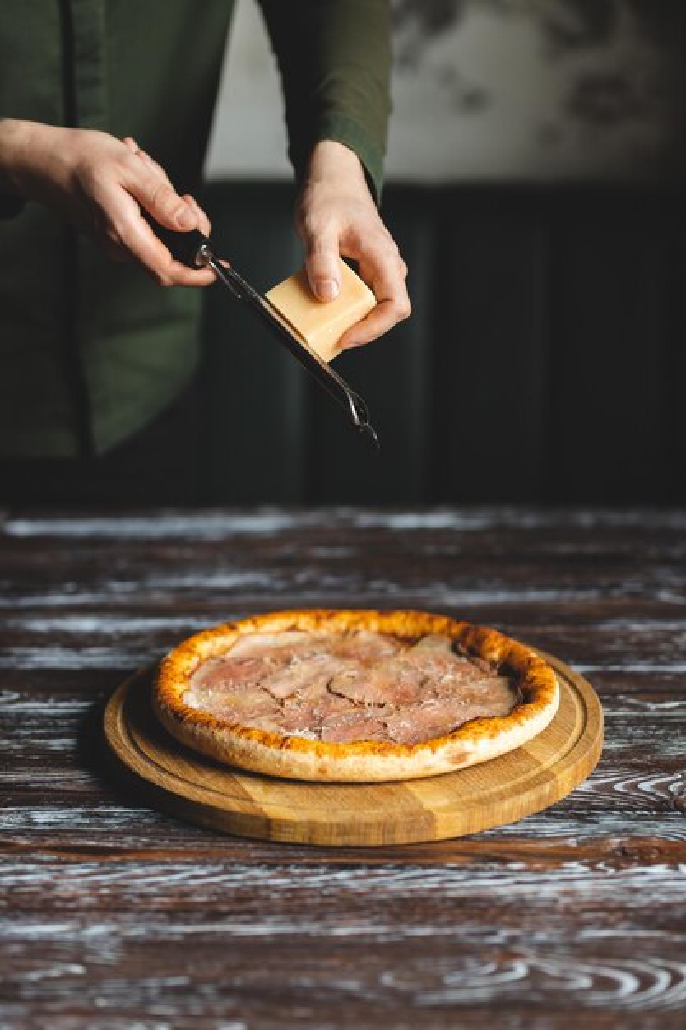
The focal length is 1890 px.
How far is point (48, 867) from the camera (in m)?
1.241
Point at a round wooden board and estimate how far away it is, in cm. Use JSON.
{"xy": [356, 802], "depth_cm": 128.6}
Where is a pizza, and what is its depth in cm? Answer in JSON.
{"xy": [354, 693], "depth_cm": 141.0}
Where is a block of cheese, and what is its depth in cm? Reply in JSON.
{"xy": [323, 311], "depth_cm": 150.2}
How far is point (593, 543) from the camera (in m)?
1.904
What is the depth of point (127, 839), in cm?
127.7
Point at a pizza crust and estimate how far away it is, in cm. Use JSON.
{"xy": [364, 751], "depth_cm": 130.0}
